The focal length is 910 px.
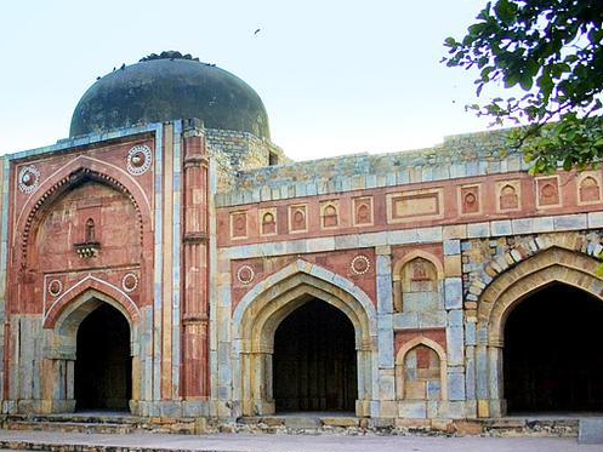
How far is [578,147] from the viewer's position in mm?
6270

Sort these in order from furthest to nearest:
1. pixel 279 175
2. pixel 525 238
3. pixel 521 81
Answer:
pixel 279 175
pixel 525 238
pixel 521 81

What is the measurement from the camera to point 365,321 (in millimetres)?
14283

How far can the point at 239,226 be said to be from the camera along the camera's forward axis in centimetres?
1529

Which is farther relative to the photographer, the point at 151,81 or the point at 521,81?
the point at 151,81

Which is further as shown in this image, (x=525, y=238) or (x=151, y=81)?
(x=151, y=81)

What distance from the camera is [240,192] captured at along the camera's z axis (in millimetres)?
15329

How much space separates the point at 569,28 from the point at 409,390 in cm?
935

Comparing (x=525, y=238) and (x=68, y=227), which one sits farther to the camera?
(x=68, y=227)

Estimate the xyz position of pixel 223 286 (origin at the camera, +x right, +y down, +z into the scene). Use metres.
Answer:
(-1.30, 1.02, 15.24)

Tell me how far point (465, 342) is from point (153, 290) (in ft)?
17.6

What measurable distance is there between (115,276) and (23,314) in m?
2.15

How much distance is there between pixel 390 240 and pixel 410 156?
6.45 ft

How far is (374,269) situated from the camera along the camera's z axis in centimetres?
1422

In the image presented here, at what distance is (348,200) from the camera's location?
14.5m

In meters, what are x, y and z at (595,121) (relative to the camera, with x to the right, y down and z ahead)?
(2.09, -0.74, 6.58)

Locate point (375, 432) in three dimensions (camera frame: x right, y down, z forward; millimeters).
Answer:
(1109, 3098, 13736)

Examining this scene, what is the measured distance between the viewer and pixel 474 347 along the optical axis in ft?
44.2

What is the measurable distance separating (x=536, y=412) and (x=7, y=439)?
27.8ft

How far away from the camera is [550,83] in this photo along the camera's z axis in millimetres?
4842

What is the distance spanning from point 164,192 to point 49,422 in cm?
456

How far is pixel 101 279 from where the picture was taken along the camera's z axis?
16.4 metres

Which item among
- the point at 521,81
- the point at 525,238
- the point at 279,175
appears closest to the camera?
the point at 521,81
